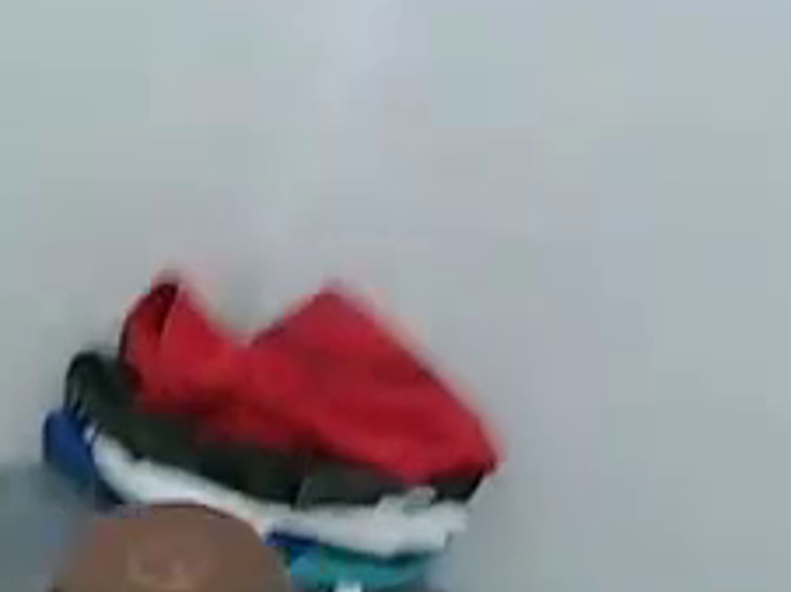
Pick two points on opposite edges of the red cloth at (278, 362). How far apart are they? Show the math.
True size ≈ 17.9 cm
Edge pixels: (124, 326), (468, 407)
Apparent size = √((468 - 124)² + (407 - 326)²) = 353 px
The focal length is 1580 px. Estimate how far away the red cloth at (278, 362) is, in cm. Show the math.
Depth = focal length · true size / apparent size = 1580 · 17.9 / 353 = 80.1 cm
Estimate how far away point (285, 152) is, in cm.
83.6
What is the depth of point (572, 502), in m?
0.781
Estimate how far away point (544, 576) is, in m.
0.795
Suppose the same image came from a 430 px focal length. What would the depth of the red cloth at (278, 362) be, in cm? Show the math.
Depth = focal length · true size / apparent size = 430 · 17.9 / 353 = 21.8 cm
